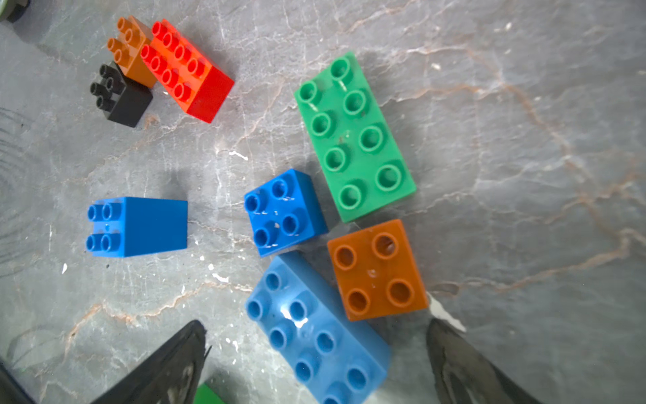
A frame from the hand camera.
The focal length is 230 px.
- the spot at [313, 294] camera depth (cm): 10.0
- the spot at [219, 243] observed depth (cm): 14.7
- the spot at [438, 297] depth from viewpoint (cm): 9.7
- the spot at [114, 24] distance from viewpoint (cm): 21.4
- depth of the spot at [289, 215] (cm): 10.3
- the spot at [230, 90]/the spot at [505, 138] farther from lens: spot at [230, 90]
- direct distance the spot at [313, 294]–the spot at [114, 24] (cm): 29.6
